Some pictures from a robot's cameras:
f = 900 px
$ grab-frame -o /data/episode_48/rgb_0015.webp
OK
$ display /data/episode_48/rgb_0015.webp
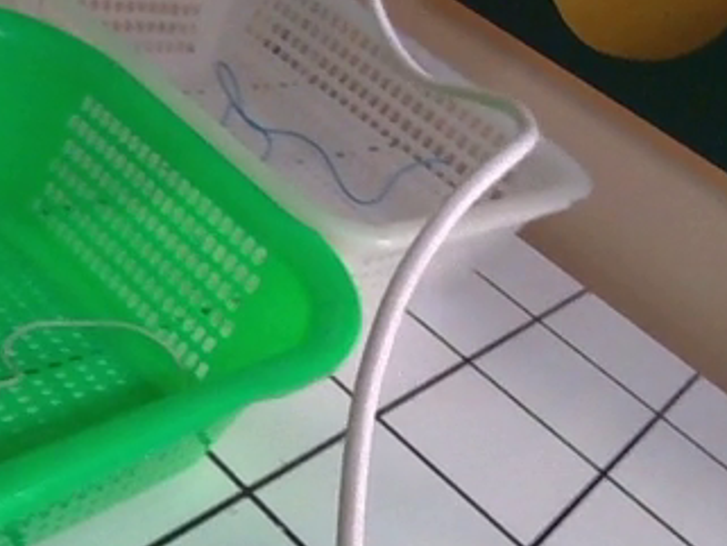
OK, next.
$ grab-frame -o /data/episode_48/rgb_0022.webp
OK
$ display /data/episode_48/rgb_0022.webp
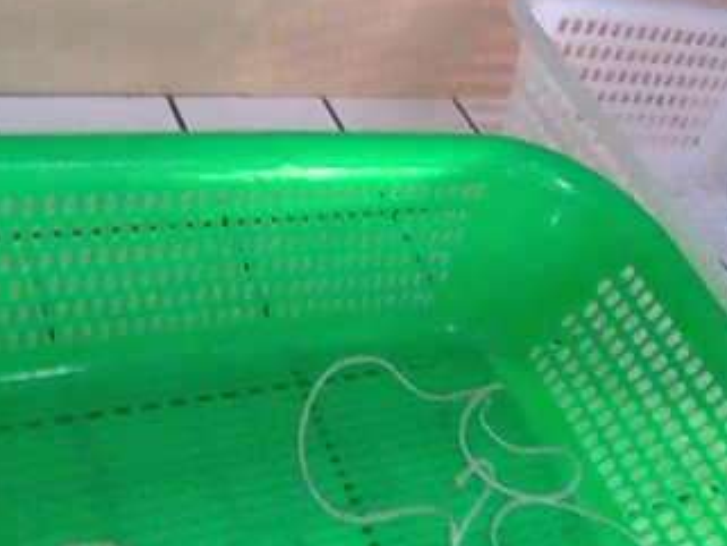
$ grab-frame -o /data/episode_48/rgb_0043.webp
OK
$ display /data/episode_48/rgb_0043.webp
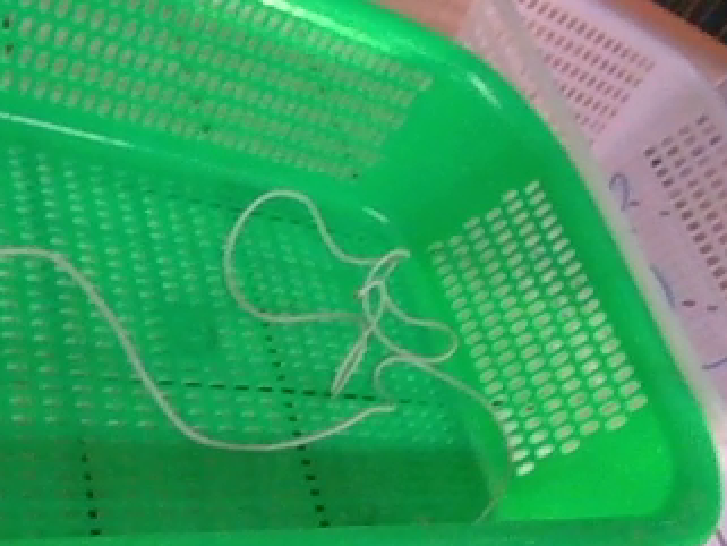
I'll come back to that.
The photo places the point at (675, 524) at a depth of 33.1 cm.
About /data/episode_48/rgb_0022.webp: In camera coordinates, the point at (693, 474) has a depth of 37.0 cm.
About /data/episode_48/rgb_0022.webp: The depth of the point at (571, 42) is 53.7 cm.
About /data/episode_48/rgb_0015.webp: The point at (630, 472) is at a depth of 51.6 cm.
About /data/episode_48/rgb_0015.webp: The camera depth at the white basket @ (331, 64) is 66.4 cm.
